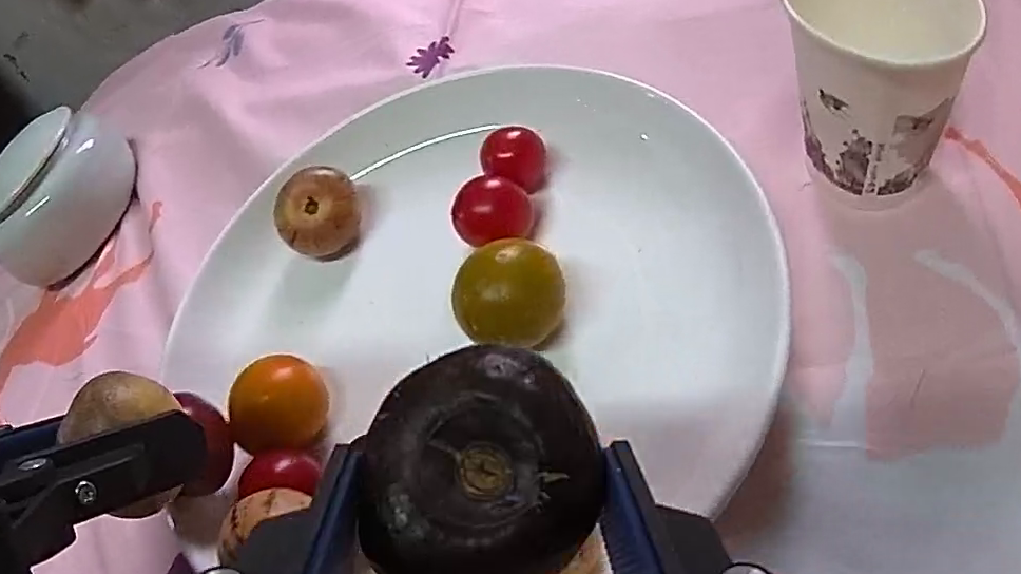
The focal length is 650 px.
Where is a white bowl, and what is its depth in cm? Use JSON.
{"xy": [58, 190], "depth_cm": 37.0}
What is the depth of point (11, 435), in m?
0.146
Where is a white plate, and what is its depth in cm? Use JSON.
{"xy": [661, 233], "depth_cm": 24.2}
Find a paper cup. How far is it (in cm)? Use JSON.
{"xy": [890, 23], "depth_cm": 19.1}
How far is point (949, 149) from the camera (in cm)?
21.3
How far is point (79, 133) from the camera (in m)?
0.390
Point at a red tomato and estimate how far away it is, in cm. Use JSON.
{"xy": [515, 152], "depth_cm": 26.4}
